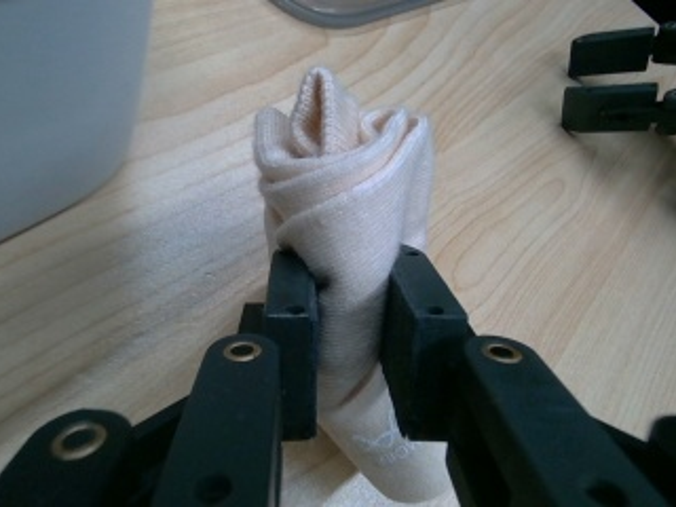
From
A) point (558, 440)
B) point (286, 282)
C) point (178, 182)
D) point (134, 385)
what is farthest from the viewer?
point (178, 182)

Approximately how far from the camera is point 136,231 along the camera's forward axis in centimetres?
13.2

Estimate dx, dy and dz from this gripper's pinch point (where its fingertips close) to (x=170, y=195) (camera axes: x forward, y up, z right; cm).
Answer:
(2.8, 2.6, -5.3)

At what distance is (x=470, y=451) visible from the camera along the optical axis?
6.8 cm

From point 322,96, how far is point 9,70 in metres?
0.05

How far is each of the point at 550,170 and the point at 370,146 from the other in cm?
18.3

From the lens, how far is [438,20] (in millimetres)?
263

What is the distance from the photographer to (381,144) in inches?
3.38

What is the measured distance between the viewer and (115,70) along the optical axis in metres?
0.10

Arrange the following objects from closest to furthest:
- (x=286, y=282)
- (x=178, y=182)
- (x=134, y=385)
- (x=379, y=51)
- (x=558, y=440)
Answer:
(x=558, y=440) < (x=286, y=282) < (x=134, y=385) < (x=178, y=182) < (x=379, y=51)

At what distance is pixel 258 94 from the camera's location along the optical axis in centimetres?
17.9

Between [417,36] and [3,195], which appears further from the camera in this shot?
[417,36]

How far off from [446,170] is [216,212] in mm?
106

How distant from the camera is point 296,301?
0.08 m

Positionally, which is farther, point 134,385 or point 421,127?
point 134,385

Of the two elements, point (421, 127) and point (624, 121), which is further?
point (624, 121)

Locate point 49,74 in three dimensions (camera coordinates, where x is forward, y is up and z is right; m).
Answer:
(0.079, 0.032, -0.052)

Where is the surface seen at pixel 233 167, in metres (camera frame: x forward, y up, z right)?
(0.157, 0.030, -0.037)

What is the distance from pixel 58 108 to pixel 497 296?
157mm

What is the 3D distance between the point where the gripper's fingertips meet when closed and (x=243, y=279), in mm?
39

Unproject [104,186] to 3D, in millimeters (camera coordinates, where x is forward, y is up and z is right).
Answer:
(133, 20, -71)

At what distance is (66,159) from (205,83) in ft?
0.26

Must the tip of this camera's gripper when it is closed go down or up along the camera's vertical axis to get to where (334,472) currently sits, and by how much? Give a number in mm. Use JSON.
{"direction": "down", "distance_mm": 52}

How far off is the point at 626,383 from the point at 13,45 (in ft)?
0.72

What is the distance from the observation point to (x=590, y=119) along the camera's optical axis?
9.74 inches

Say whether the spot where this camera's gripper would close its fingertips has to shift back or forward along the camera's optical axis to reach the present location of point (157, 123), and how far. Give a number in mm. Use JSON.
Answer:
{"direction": "forward", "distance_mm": 38}

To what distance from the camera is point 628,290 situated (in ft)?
0.71
